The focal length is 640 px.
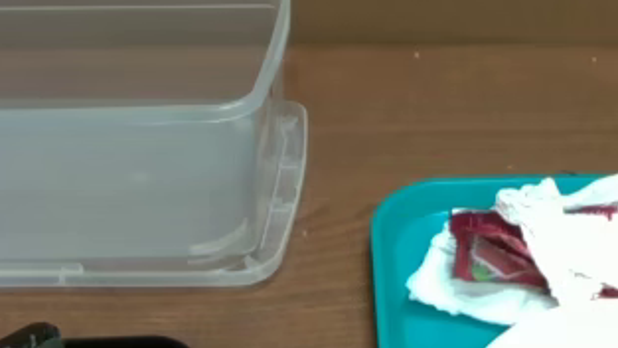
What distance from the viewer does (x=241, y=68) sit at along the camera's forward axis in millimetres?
468

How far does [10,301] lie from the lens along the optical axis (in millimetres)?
352

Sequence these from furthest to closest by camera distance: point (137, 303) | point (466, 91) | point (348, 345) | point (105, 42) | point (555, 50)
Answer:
1. point (555, 50)
2. point (466, 91)
3. point (105, 42)
4. point (137, 303)
5. point (348, 345)

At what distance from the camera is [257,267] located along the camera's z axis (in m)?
0.351

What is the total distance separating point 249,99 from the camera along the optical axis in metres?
0.309

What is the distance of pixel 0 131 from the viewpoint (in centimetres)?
31.5

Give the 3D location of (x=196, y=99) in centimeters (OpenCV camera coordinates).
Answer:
(-8.3, -5.6, 49.2)

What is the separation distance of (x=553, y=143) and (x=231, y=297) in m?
0.253

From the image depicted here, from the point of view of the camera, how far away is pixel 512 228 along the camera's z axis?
308 mm

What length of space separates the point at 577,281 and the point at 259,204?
17.4 cm

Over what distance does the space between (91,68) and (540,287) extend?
351 mm

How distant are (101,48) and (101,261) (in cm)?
17.9

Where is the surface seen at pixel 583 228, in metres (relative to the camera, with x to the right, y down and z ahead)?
(0.139, 0.028, 0.313)

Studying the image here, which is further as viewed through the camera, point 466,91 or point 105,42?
point 466,91

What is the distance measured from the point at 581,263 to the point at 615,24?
368 mm

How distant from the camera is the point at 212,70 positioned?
474 mm

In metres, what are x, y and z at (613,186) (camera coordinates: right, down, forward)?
(0.171, 0.008, 0.344)

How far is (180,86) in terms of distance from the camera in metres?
0.486

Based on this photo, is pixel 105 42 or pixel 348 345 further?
pixel 105 42

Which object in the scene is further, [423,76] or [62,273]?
[423,76]

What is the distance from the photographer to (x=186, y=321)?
0.332 metres

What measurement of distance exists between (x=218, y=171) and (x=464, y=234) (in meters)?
0.128

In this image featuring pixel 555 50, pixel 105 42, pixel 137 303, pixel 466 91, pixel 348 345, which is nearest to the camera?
pixel 348 345
